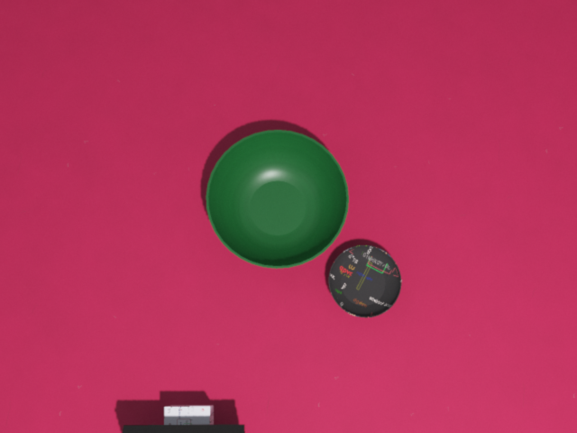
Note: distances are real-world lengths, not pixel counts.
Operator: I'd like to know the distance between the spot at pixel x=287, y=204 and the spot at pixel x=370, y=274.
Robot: 14.5 cm
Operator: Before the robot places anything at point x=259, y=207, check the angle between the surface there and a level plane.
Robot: 0 deg
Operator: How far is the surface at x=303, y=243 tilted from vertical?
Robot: 48 deg
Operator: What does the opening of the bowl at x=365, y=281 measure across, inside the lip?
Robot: 9.1 cm
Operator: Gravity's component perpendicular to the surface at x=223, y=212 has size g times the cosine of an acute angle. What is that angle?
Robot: 53 deg
